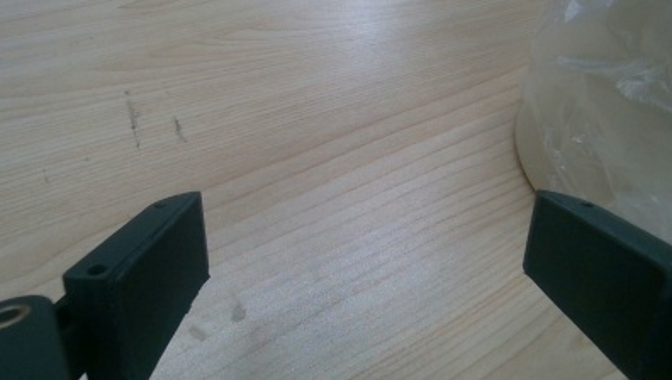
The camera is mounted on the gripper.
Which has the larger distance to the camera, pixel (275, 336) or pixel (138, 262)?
Pixel (275, 336)
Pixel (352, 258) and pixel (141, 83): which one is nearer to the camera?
Pixel (352, 258)
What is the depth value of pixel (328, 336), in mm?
144 mm
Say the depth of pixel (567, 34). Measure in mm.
137 mm
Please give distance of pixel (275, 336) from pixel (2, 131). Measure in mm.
175 mm
